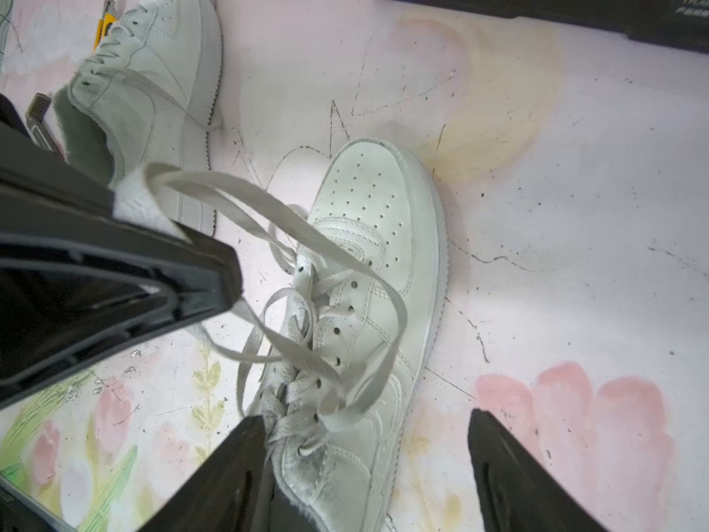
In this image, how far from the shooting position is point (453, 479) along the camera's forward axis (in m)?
0.20

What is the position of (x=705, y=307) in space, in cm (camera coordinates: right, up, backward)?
(19.6, -2.2, -15.9)

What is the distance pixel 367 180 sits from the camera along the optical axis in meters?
0.18

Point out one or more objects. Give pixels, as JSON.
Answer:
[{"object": "raised lace", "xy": [146, 203]}]

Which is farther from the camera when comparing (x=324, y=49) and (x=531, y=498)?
(x=324, y=49)

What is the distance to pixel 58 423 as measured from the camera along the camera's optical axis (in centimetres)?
37.2

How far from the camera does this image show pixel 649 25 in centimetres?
16.4

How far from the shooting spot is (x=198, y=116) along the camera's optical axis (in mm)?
303

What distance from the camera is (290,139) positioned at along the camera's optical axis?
0.28 metres

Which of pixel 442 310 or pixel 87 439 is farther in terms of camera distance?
pixel 87 439

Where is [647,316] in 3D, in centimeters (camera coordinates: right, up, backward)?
(17.1, -2.7, -16.8)

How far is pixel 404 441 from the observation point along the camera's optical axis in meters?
0.22

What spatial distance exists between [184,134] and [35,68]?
1.414 ft

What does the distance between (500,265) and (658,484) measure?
13.8cm

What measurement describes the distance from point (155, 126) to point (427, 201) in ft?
0.77

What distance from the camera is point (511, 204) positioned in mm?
201

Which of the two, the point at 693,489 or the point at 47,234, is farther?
the point at 693,489

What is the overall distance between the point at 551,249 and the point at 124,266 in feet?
0.72
